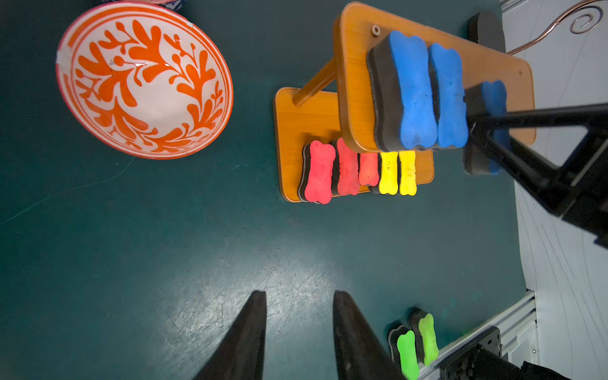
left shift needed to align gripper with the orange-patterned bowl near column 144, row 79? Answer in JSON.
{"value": true}
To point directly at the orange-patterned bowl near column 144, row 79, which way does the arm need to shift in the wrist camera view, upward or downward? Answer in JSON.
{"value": "up"}
